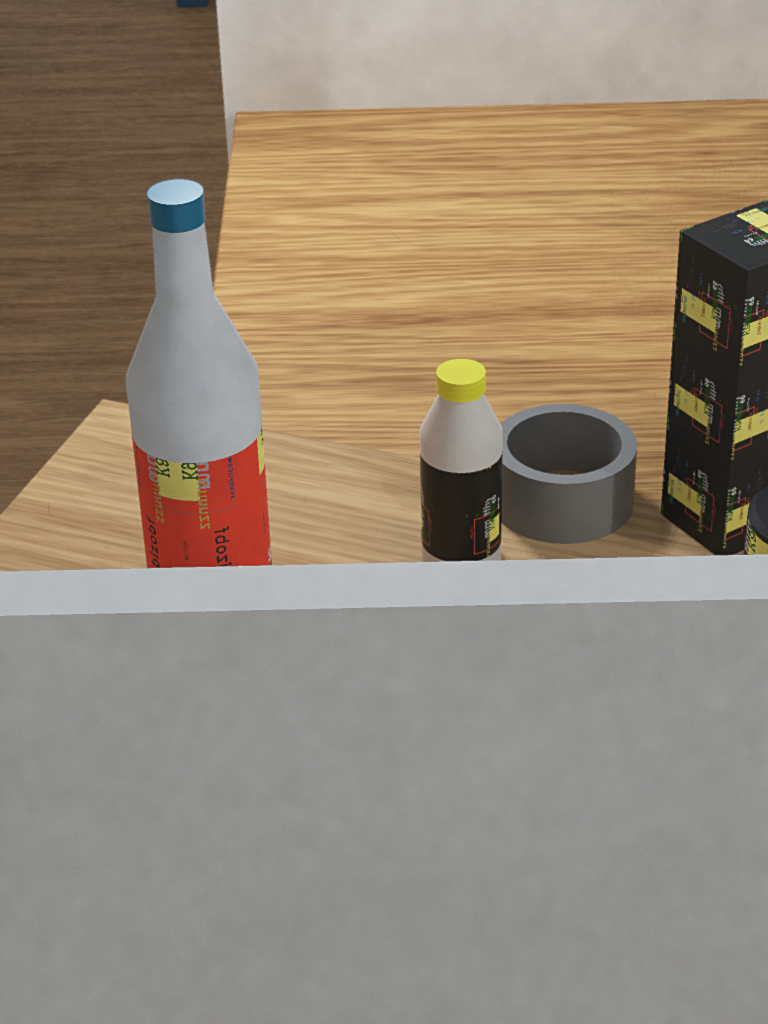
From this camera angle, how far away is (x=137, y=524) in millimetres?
1359

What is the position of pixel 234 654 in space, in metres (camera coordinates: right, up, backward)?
(-0.041, -0.039, -0.557)

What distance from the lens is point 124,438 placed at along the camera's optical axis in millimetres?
1445

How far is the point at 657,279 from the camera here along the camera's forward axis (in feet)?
5.30

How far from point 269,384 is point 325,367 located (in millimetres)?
47

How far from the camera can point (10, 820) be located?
1.947 ft

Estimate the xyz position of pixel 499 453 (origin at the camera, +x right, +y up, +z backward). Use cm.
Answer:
(7.2, 3.6, -125.9)

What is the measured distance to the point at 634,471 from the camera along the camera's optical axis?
1.34 metres

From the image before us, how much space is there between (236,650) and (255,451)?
0.62 metres

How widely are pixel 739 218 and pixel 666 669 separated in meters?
0.73

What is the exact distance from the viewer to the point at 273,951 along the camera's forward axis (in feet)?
2.06

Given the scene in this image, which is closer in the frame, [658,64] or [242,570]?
[242,570]

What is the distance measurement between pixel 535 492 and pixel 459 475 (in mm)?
80

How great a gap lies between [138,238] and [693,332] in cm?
247.5

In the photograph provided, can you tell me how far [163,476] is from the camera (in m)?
1.16

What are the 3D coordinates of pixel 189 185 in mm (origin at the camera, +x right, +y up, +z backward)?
(-105, 177, -1097)

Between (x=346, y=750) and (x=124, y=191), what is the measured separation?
329.5cm

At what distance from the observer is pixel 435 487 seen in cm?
126.3

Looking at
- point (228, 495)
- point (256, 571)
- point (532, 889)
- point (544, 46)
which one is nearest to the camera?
point (256, 571)

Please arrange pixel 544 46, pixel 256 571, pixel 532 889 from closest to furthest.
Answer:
pixel 256 571
pixel 532 889
pixel 544 46

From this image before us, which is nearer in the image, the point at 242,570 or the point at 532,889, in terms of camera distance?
the point at 242,570

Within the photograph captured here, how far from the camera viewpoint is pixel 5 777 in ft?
1.92
